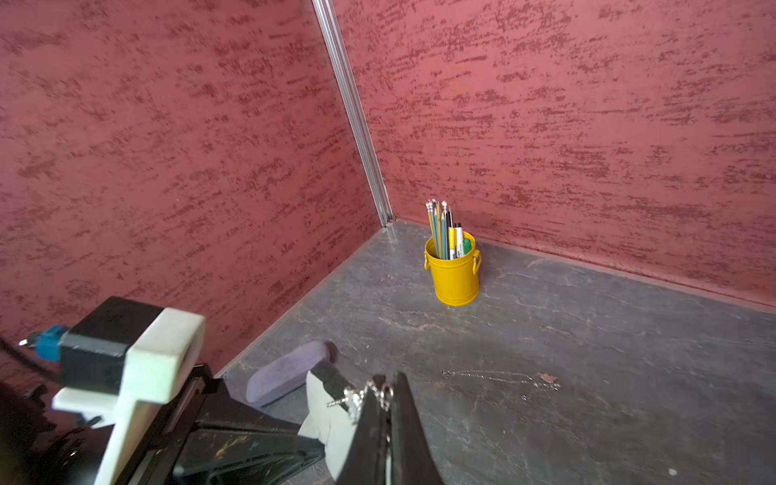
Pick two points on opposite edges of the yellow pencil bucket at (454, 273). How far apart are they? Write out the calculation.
Actual size ≈ 9.1 cm
Edge pixels: (431, 274), (479, 266)
Size in pixels = √((479 − 431)² + (274 − 266)²) = 49 px
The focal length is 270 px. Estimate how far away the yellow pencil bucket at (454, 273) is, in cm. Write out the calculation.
Depth = focal length × actual size / size in pixels = 270 × 9.1 / 49 = 50.1 cm
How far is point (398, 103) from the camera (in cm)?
67.1
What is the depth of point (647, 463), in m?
0.312
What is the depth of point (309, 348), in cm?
53.1
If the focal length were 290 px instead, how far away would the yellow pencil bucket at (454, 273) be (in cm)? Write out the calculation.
Depth = focal length × actual size / size in pixels = 290 × 9.1 / 49 = 53.9 cm
